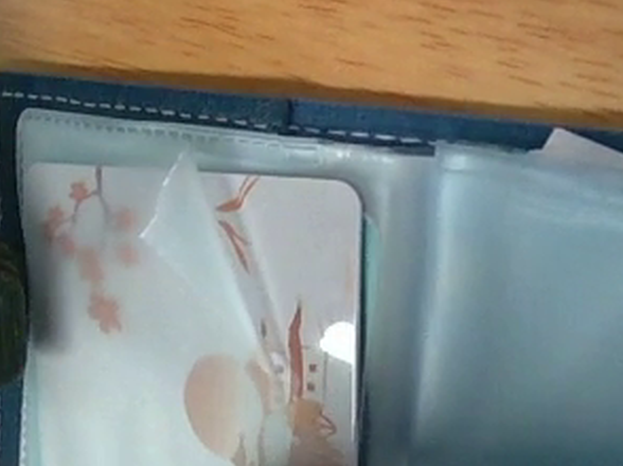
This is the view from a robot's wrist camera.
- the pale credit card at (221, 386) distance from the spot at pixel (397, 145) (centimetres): 3.7
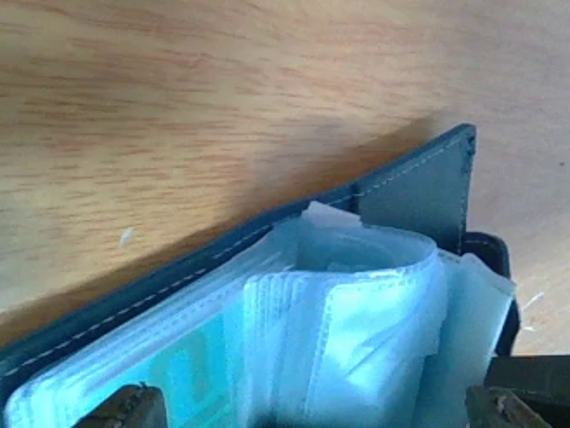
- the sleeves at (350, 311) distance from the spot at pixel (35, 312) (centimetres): 5.7
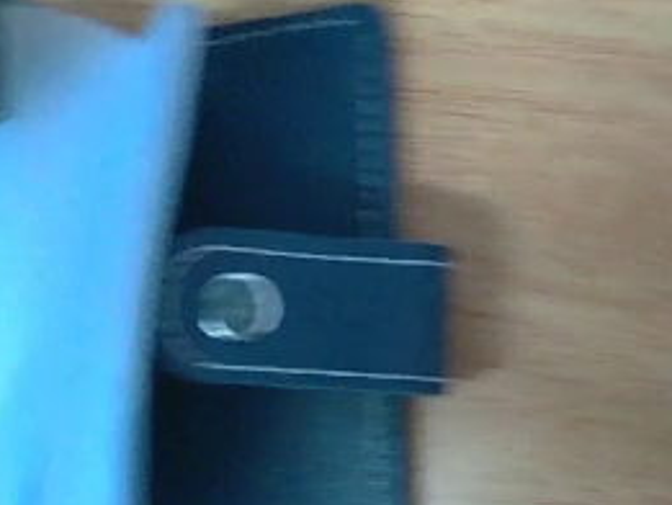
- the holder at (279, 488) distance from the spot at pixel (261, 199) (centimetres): 4.8
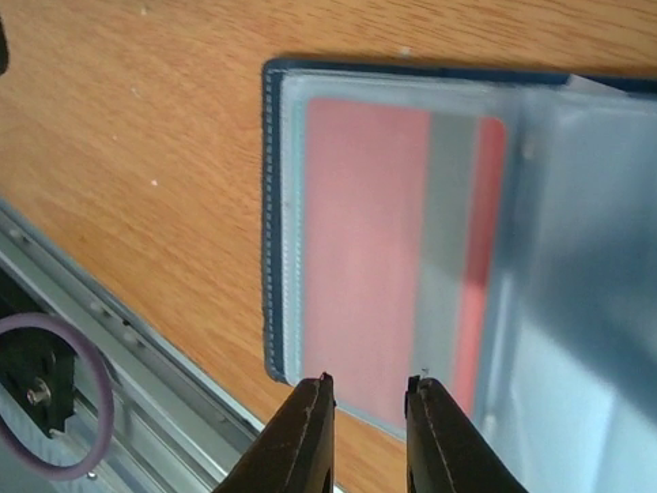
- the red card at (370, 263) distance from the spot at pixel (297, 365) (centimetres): 4.8
